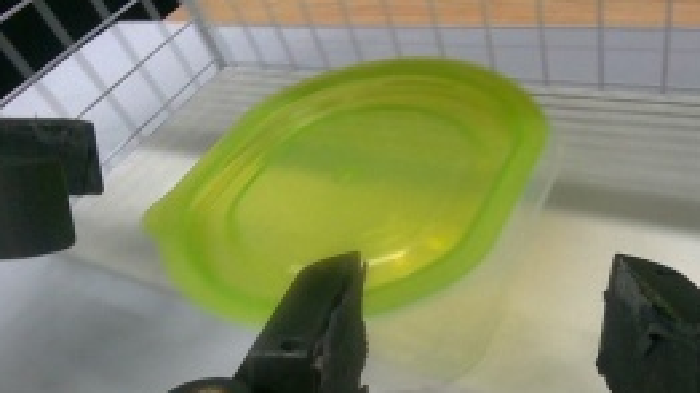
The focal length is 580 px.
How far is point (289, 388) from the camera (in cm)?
7.2
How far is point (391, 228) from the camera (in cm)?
15.7
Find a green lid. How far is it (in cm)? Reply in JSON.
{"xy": [378, 161], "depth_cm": 17.3}
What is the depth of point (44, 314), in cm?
27.2
